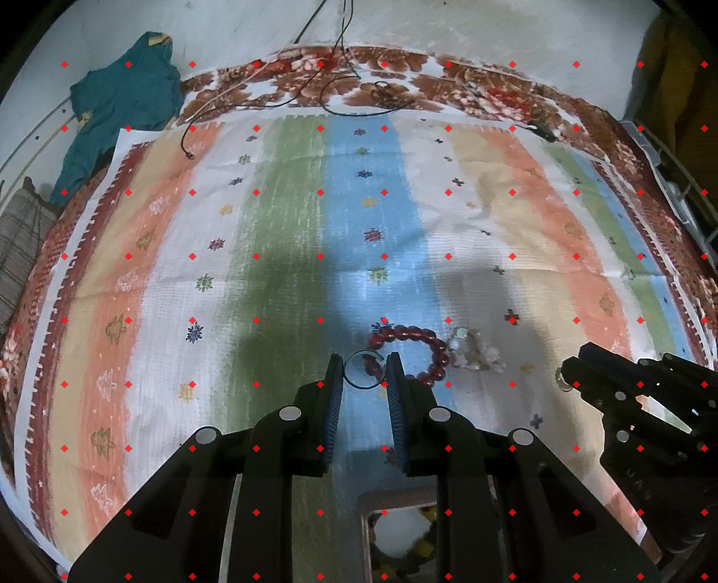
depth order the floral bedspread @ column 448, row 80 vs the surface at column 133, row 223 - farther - The floral bedspread @ column 448, row 80
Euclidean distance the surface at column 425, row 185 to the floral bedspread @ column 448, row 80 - 19.7 inches
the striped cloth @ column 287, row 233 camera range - 12.2 inches
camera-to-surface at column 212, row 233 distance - 12.0 inches
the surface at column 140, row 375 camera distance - 8.3 inches
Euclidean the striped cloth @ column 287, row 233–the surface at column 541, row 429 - 13.9 inches
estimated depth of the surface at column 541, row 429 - 8.3 inches
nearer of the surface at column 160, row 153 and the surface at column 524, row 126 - The surface at column 160, row 153
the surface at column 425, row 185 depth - 14.5 inches
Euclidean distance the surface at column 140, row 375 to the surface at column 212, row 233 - 7.6 inches
